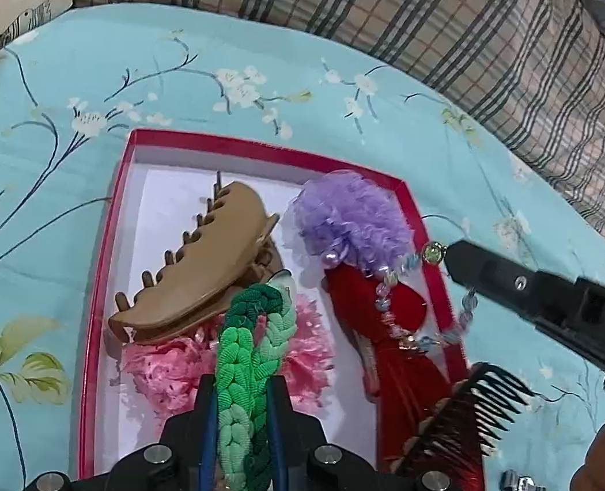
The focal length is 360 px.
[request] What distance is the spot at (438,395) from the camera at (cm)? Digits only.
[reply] 18.1
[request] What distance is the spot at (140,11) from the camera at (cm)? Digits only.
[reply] 28.7
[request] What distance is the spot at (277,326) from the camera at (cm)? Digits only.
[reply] 12.4
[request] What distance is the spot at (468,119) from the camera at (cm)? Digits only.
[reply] 40.2
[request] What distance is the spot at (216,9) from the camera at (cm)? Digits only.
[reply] 32.9
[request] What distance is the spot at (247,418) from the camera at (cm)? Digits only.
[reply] 10.1
